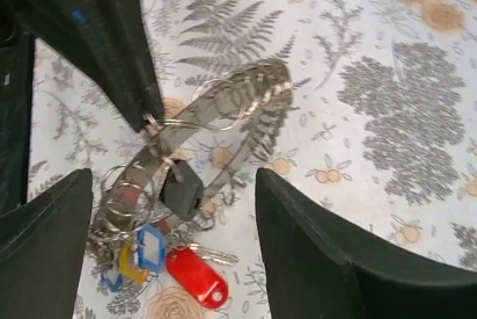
| tool tip to the black tag (cm) | 6 |
